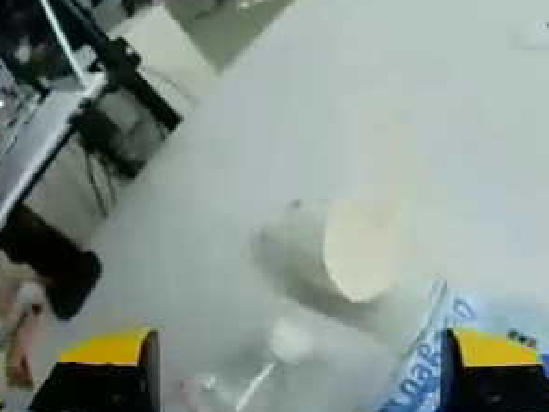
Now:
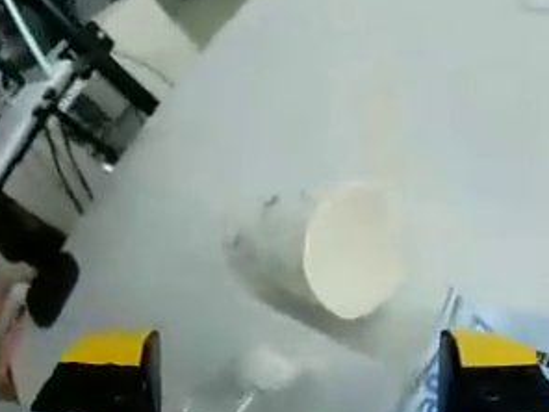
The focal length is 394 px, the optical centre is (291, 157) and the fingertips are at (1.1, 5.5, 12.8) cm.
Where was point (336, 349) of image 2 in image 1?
[344, 329]
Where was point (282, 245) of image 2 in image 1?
[304, 239]
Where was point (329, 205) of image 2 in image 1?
[343, 208]
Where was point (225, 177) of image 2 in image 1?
[248, 186]
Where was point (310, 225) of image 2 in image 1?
[329, 225]
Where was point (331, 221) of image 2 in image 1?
[347, 222]
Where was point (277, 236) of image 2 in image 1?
[299, 232]
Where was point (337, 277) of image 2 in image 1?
[351, 267]
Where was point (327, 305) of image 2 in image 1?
[342, 284]
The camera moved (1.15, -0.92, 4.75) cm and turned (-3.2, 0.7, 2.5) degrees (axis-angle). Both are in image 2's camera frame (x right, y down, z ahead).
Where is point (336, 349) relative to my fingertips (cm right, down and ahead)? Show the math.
Same point in image 1: (344, 329)
Lens distortion: too large to triangulate
Depth by eye: about 19.6 cm
Right of the camera: about 2.5 cm
Down from the camera: about 10.5 cm
From the fingertips = (right, down, depth) - fingertips = (2.5, 10.5, 19.6) - (1.1, 5.5, 12.8) = (1.4, 5.0, 6.8) cm
Between the fingers? no
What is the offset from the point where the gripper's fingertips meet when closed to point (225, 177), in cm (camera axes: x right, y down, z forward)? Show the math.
Same point in image 1: (248, 186)
Lens distortion: small
Corrected for the turn = (248, 186) rotated by (3.2, -0.7, -2.5) degrees = (244, 166)
Disparity in x = 244 - 225 = 19 px
Pixels from centre = 244 - 291 = -47 px
Depth = (focal length * move right - pixels from centre * move ahead) / disparity = (394 * 1.15 - (-47) * 4.75) / 19 = (453.1 - (-223.25)) / 19 = 676.35 / 19 = 35.6 cm
Right of the camera = (x - centre x) * depth / focal length = (225 - 291) * 35.6 / 394 = -6.0 cm
Down from the camera = (y - centre y) * depth / focal length = (177 - 157) * 35.6 / 394 = 1.8 cm
From the fingertips = (right, down, depth) - fingertips = (-6.0, 1.8, 35.6) - (1.1, 5.5, 12.8) = (-7.1, -3.7, 22.8) cm
Between the fingers? no
